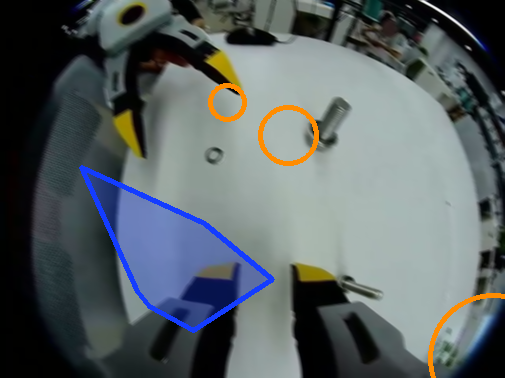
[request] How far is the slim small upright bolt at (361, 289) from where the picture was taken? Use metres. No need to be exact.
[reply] 0.10 m.
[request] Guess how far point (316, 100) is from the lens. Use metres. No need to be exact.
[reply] 0.21 m.
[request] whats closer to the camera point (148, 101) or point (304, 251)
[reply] Point (304, 251).
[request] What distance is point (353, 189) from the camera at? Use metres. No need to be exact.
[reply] 0.17 m.
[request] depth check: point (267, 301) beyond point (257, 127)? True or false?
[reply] False.
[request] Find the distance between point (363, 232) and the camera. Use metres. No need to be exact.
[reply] 0.16 m.
